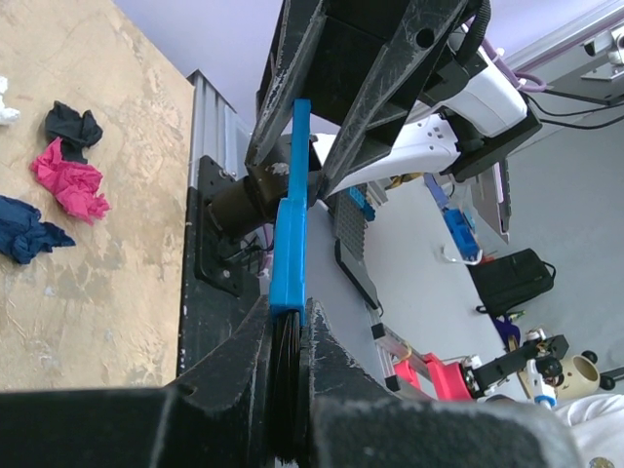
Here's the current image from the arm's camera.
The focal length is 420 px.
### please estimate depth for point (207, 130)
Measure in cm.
62.8 centimeters

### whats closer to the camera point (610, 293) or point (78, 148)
point (78, 148)

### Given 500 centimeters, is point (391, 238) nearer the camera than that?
yes

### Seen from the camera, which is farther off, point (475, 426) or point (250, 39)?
point (250, 39)

